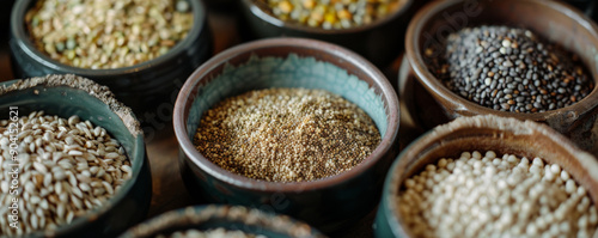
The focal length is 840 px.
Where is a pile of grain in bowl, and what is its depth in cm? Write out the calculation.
Pixel: (287, 134)
Edges: (196, 134), (378, 134)
Apparent size = 378 - 196 = 182 px
Physical size ~ 8.1 cm
Depth = focal length * physical size / apparent size = 840 * 8.1 / 182 = 37.4 cm
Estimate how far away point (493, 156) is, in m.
0.360
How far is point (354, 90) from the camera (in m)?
0.401
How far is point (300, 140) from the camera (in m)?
0.368
